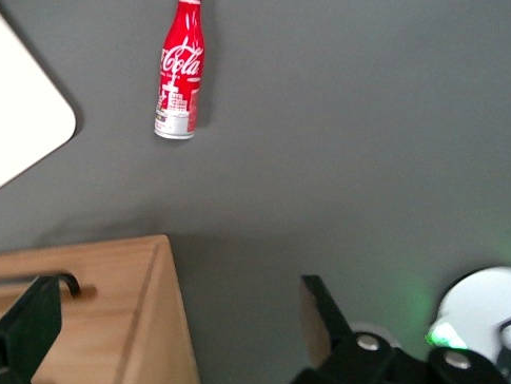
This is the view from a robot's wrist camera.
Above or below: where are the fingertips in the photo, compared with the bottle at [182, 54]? below
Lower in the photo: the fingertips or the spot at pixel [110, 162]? the fingertips
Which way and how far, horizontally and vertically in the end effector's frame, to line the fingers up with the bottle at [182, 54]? left by 0.013 meters; up by 0.115 meters
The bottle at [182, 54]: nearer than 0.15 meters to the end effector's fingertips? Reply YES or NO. NO
